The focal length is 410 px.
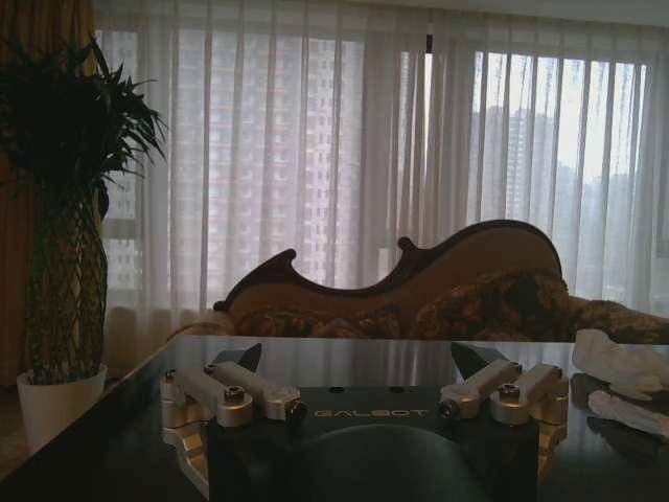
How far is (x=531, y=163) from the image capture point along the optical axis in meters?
2.638

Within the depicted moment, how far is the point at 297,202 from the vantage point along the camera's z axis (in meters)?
2.496

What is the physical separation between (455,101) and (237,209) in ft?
4.930

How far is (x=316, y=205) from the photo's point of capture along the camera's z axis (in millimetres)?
2508

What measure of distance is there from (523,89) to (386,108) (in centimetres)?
90.2

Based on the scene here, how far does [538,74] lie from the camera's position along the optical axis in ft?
8.562

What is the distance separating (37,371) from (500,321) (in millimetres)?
1916

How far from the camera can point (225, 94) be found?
2426mm

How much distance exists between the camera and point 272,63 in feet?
8.001

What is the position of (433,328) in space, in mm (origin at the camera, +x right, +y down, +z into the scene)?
(403, 305, 1704)

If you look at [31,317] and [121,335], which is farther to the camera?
[121,335]

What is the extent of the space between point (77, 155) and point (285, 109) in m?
1.195

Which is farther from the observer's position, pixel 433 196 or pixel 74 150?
pixel 433 196

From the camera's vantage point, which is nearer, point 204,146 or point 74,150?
point 74,150

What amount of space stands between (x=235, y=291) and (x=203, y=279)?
0.655 metres

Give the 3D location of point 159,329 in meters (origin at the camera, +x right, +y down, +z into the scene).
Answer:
(-1.062, 0.452, 2.482)

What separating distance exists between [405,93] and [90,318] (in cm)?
210.5

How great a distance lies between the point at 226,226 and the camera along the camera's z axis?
97.18 inches

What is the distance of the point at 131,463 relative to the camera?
316mm

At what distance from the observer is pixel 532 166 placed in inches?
103.88

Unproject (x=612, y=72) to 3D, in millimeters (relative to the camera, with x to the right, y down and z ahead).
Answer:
(1777, -1172, 2634)
